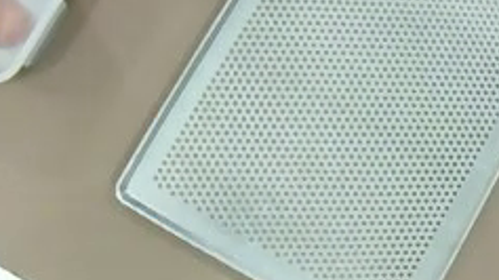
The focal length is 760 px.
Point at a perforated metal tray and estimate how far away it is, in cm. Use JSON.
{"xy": [329, 144], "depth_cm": 71.0}
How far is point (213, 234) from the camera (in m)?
0.69
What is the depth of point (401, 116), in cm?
72.1
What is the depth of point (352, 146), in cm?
71.3
